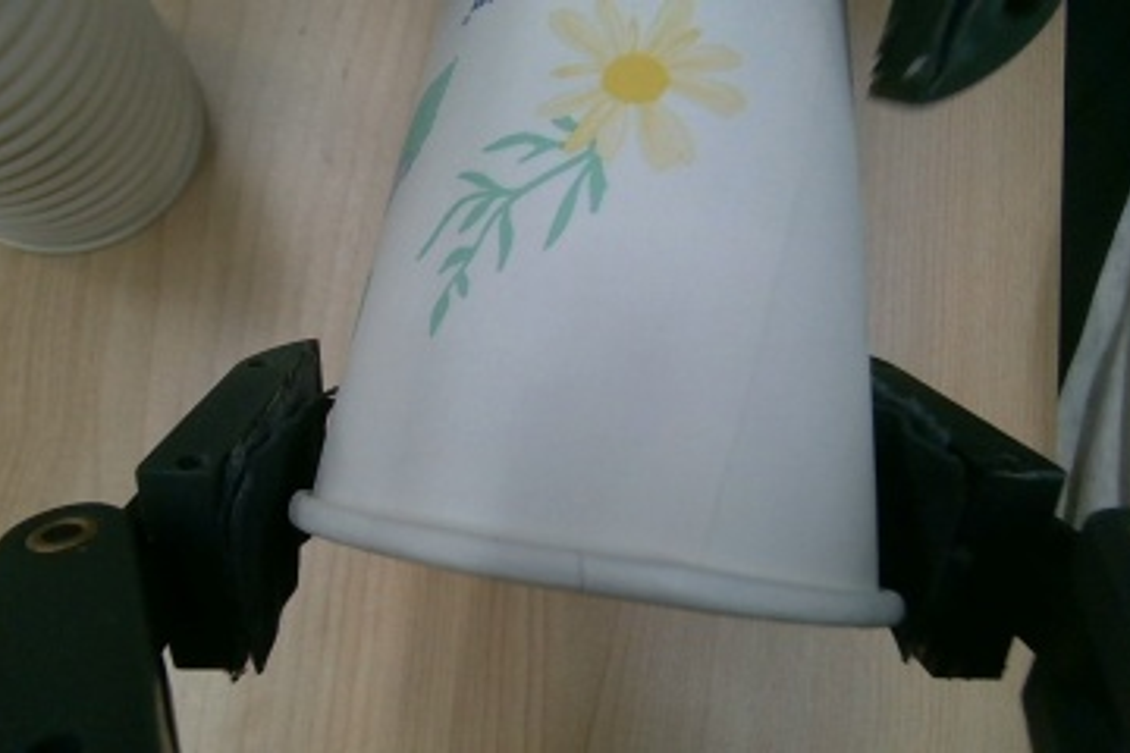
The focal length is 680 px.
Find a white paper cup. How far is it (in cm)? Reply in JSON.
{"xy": [601, 425], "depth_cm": 6.3}
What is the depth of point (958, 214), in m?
0.19
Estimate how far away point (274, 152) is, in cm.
18.5
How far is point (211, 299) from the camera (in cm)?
17.8
